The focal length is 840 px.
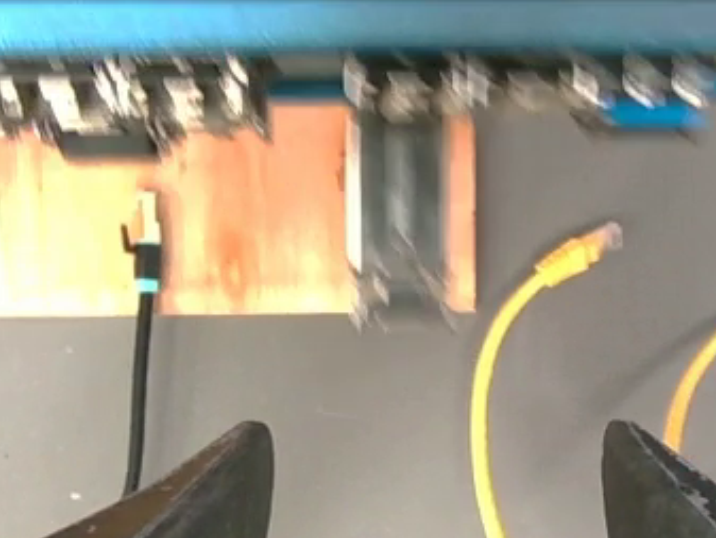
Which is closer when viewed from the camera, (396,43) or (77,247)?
(396,43)

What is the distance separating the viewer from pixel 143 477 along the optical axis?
386 millimetres

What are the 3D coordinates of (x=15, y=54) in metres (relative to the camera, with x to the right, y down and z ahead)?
(-0.036, -0.023, 0.095)

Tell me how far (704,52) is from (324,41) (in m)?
0.044

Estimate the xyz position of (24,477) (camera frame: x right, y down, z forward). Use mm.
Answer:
(-151, 95, 391)

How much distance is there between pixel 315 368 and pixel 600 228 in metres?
0.146

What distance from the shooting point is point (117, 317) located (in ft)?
1.283

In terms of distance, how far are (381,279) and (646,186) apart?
0.976 ft

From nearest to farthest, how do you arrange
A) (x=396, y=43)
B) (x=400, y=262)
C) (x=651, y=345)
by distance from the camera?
(x=396, y=43) < (x=400, y=262) < (x=651, y=345)

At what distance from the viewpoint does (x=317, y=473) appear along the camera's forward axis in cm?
38.1

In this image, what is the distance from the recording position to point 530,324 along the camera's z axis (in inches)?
14.89

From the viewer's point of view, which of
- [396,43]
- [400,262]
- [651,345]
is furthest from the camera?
[651,345]

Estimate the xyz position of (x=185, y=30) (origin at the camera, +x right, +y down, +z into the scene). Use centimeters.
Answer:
(-1.8, -2.5, 9.1)

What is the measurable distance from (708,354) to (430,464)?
0.137 m

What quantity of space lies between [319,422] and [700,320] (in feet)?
0.600

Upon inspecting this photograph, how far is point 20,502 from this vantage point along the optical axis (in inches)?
15.37

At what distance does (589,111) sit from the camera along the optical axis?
99mm

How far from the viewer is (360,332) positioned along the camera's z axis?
1.258 ft

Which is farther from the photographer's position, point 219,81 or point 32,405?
point 32,405

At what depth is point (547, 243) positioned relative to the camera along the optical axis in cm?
38.0

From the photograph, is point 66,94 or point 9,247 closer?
point 66,94

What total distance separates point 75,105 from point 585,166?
31.3cm

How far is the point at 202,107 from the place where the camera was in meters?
0.102
